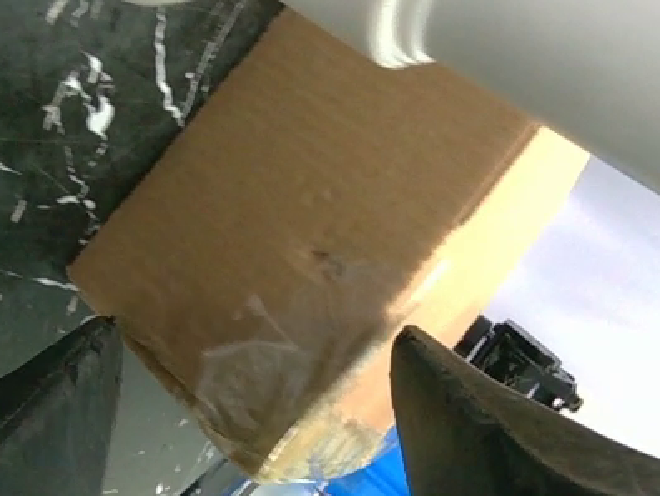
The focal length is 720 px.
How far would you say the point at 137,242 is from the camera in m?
0.154

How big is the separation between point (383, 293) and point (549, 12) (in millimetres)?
72

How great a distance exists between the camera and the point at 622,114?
84 millimetres

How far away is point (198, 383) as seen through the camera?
14.3 cm

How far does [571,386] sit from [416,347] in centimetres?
51.2

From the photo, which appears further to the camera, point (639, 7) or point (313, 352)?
point (313, 352)

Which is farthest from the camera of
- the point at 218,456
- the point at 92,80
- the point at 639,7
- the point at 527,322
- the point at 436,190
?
the point at 527,322

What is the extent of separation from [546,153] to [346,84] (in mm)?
53

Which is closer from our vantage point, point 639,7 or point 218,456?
point 639,7

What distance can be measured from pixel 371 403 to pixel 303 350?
0.036 m

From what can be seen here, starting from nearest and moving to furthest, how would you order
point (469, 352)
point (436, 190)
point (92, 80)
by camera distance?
point (92, 80), point (436, 190), point (469, 352)

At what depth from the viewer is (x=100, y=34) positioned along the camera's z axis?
0.121 metres

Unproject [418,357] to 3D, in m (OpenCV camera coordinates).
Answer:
(0.015, 0.018, 0.123)

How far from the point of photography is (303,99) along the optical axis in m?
0.158

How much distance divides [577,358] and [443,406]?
0.893 meters

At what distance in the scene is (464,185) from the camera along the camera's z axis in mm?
149

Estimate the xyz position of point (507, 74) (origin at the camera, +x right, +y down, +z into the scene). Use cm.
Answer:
(2.2, -2.1, 9.1)

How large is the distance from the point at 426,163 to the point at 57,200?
0.248 ft

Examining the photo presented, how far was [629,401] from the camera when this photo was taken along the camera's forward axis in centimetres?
92.7

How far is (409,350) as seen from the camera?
0.429 feet

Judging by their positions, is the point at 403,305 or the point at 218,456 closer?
the point at 403,305

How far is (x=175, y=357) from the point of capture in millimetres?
146

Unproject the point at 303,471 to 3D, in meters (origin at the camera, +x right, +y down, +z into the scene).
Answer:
(-0.006, 0.051, 0.163)
